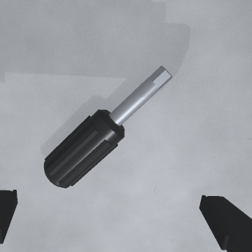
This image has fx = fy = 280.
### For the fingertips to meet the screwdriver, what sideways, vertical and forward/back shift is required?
left: 0.3 centimetres, up: 0.2 centimetres, forward: 5.6 centimetres

